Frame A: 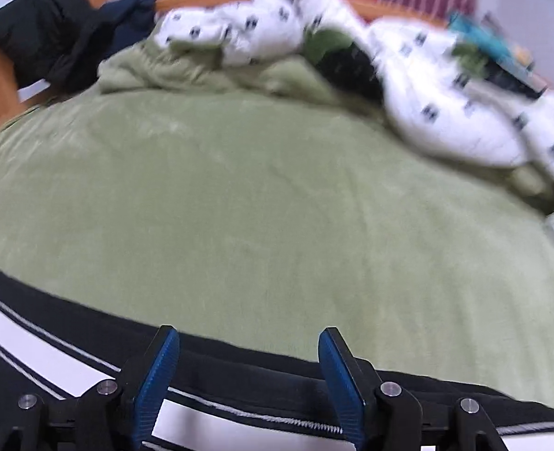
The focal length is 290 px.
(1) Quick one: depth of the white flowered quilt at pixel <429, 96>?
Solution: 413 millimeters
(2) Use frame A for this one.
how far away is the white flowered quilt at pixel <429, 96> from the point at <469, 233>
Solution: 250 millimeters
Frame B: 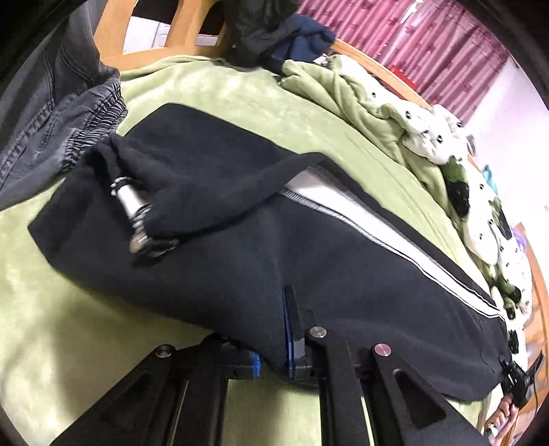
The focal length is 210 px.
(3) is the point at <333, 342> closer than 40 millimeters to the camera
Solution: No
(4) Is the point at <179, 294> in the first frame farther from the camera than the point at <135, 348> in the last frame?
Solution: Yes
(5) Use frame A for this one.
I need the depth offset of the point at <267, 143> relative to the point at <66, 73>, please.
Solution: -183 millimeters
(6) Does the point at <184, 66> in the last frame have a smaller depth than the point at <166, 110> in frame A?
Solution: Yes
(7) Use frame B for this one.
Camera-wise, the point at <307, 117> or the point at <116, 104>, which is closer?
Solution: The point at <116, 104>
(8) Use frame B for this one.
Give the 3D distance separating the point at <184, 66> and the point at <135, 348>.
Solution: 530 millimeters
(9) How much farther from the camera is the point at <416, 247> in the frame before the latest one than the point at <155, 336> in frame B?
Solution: 190 millimeters
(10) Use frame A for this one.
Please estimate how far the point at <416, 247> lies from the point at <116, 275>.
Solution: 309 millimeters
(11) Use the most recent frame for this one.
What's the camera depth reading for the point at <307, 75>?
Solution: 477 millimeters
